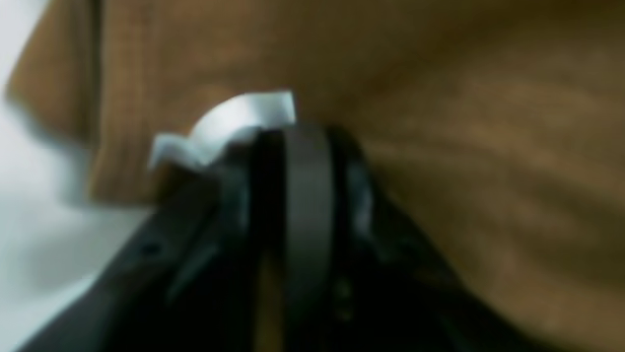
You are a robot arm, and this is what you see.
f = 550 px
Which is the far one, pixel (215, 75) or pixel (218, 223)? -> pixel (215, 75)
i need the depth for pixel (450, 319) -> roughly 7.2 centimeters
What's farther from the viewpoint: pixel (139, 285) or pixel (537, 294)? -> pixel (537, 294)
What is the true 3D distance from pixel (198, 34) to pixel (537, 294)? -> roughly 9.5 centimeters
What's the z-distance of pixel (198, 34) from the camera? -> roughly 12.0 centimeters
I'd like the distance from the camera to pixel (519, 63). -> roughly 12.8 centimeters
